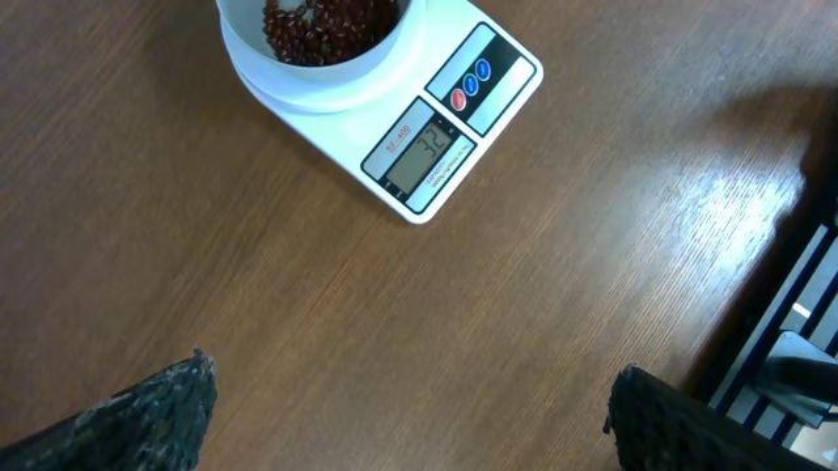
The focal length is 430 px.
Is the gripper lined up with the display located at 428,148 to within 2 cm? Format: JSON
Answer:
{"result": true}
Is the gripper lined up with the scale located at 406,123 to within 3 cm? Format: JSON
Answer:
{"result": true}
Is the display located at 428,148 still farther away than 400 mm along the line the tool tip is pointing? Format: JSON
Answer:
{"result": false}
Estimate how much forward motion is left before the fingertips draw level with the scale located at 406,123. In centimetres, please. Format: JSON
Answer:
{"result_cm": 23.6}
